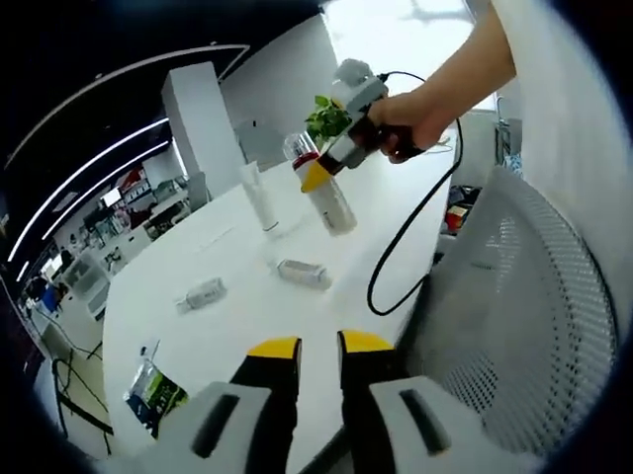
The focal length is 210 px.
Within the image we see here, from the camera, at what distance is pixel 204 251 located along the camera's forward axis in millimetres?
553

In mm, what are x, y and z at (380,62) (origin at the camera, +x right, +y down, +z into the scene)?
(672, -1958, 1645)

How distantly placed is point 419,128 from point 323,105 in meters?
0.974

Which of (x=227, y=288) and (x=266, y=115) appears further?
(x=266, y=115)

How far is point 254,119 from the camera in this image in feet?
10.267

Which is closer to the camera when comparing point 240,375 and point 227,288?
point 240,375

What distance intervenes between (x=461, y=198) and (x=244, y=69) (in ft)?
12.925

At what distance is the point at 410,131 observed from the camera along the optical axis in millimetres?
223

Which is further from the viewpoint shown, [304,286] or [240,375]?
[304,286]

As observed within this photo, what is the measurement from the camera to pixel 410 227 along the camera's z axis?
1.262 feet

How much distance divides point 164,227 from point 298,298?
301.5cm

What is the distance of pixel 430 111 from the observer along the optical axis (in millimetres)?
184

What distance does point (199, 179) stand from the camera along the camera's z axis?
1.854 m

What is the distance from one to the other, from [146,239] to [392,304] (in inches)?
96.58

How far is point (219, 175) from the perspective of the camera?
2.687m

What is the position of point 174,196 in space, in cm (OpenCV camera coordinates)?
(-210.8, -60.2, 244.5)

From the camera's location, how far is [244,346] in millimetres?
255

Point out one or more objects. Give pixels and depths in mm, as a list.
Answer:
- spray bottle [331,197]: 281 mm
